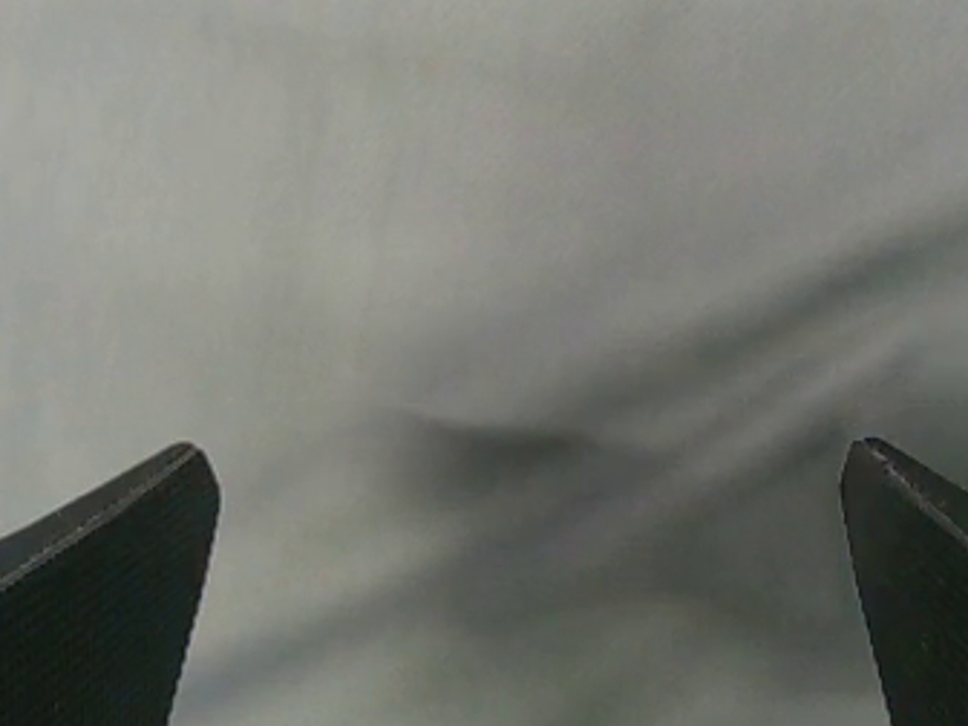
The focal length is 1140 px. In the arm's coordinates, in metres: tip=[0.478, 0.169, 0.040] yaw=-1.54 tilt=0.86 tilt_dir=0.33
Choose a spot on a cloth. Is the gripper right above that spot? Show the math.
Cloth: pixel (517, 79)
Going straight down, the gripper lands at: (572, 439)
Offset right in the image ≈ -0.007 m
Offset up in the image ≈ 0.053 m
Image right, in the arm's axes = (cos(yaw), sin(yaw)) = (cos(-1.54), sin(-1.54)) = (0.031, -1.000)
Image up, in the arm's axes = (-sin(yaw), cos(yaw)) = (1.000, 0.031)
Move = offset right · image right + offset up · image up = -0.007 · (0.031, -1.000) + 0.053 · (1.000, 0.031) = (0.053, 0.009) m
Target = tip + move = (0.478, 0.169) + (0.053, 0.009) = (0.531, 0.178) m
Length of the move = √(0.053² + 0.009²) = 0.054 m
Lined up (within 0.02 m)? 0.054 ≥ 0.02, so no
